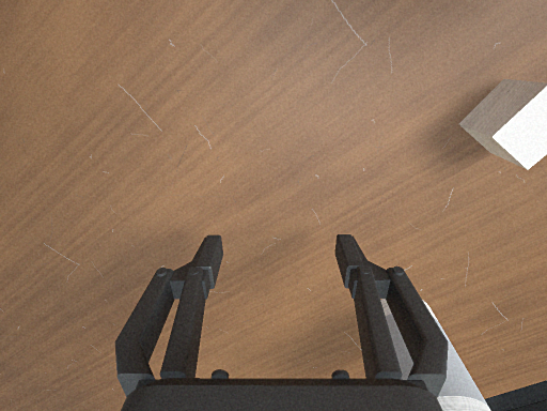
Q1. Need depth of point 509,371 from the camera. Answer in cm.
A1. In camera coordinates, point 509,371 has a depth of 25.4 centimetres.

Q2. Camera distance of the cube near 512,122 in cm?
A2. The z-distance from the camera to the cube near 512,122 is 12.6 centimetres.

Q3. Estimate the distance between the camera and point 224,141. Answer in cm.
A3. The depth at point 224,141 is 16.2 centimetres.

